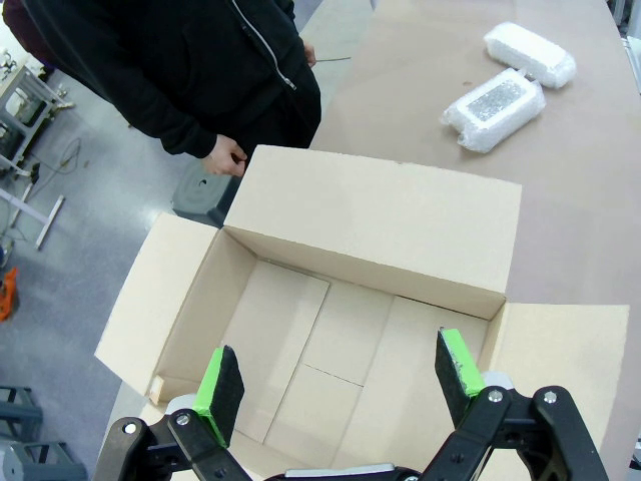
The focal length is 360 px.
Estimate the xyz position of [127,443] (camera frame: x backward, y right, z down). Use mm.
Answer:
(-77, -51, 53)

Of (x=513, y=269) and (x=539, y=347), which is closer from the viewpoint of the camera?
(x=539, y=347)

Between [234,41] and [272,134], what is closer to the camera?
[234,41]

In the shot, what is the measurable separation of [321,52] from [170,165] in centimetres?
120.4

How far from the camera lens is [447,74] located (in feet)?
1.91

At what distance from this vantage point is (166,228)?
1.580 feet

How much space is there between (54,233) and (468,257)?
118.78 inches

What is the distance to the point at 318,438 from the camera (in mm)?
412

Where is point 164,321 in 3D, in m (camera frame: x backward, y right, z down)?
(-0.425, -0.197, 0.098)

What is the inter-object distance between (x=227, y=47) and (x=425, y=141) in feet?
1.37

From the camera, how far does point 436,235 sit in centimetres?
36.0

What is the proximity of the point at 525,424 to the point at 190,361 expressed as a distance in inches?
18.00

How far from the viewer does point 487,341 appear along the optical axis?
367 millimetres

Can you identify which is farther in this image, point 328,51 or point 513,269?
point 328,51

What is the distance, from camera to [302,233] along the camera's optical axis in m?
0.41

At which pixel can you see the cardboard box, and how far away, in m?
[380,225], 0.384 m

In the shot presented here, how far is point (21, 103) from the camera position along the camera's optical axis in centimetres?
344.6

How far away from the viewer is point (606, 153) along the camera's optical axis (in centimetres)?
43.3
